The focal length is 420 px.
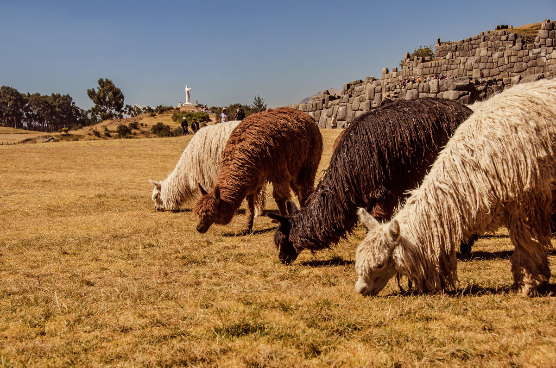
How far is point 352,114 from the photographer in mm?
27562

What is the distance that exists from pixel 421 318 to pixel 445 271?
596mm

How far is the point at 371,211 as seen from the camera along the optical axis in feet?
15.5

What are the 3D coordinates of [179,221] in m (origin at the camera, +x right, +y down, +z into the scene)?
(-1.92, 0.74, 8.16)

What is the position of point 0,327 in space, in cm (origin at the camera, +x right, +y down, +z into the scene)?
(-222, 115, 338)

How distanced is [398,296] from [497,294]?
2.87 ft

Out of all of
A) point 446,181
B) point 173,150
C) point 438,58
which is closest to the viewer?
point 446,181

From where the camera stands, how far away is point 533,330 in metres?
2.87

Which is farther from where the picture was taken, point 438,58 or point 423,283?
point 438,58

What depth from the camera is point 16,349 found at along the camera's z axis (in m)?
2.93

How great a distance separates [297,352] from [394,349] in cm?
63

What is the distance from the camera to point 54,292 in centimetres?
424

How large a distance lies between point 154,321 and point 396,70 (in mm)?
31480

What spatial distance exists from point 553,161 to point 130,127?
3990 cm

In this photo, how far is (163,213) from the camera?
902 centimetres

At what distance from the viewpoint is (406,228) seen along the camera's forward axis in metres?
3.57

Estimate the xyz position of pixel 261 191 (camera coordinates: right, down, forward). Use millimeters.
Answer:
(-317, 139, 7898)

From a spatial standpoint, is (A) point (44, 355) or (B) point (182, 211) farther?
(B) point (182, 211)

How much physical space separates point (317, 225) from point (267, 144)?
2244 millimetres

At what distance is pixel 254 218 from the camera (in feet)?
28.4

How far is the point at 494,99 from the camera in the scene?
3.89 meters

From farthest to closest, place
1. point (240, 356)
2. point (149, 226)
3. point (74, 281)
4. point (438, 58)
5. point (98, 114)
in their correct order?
point (98, 114) → point (438, 58) → point (149, 226) → point (74, 281) → point (240, 356)

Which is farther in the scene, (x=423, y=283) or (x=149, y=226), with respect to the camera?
(x=149, y=226)
